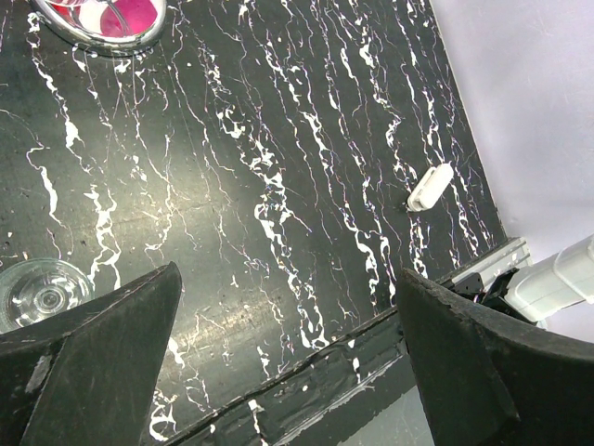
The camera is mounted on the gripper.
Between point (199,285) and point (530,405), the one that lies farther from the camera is point (199,285).
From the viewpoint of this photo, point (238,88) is 49.3 cm away.
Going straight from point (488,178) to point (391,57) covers 33.1 cm.
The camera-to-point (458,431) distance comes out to 9.2 cm.
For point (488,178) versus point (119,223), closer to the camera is point (119,223).
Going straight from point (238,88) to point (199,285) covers 26.7 cm.
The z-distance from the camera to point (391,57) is 66.1 cm.
